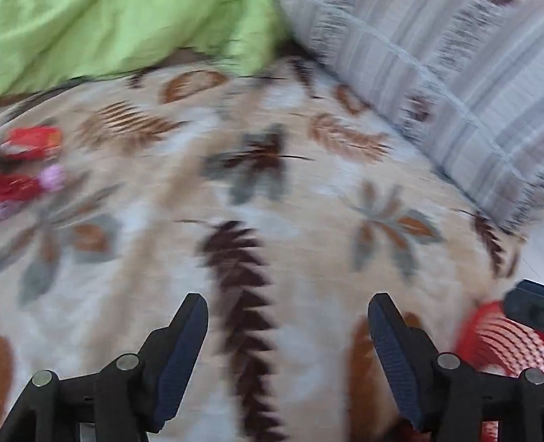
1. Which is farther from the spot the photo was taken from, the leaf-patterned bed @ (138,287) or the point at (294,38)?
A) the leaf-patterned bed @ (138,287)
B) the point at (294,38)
B) the point at (294,38)
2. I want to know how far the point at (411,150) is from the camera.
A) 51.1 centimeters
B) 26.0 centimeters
A) 51.1 centimeters
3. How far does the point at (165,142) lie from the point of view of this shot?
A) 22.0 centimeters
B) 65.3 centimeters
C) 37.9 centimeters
C) 37.9 centimeters
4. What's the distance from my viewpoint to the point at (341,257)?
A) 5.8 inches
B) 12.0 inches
B) 12.0 inches
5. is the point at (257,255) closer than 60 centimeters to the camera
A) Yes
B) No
A) Yes
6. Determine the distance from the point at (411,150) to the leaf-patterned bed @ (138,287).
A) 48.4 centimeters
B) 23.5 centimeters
A) 48.4 centimeters
